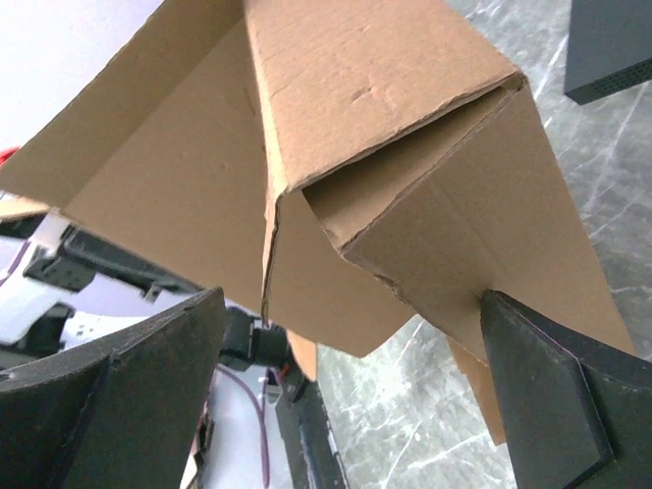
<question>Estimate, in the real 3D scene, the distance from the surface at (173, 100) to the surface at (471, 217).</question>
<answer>8 inches</answer>
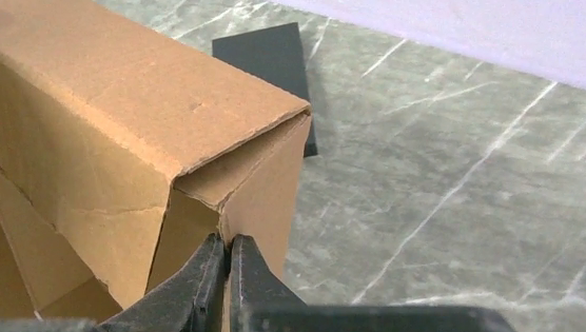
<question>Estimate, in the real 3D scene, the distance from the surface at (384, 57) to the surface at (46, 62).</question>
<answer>16 inches</answer>
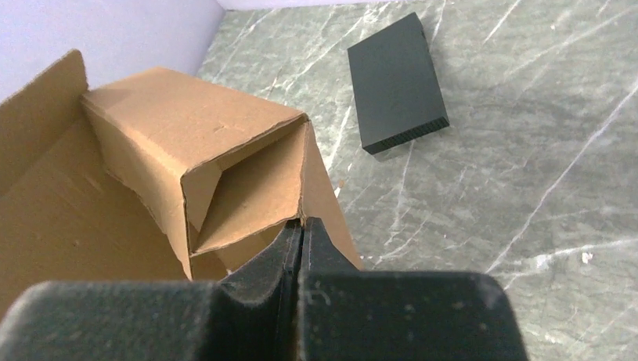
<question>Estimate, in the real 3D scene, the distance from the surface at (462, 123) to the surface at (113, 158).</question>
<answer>13 inches</answer>
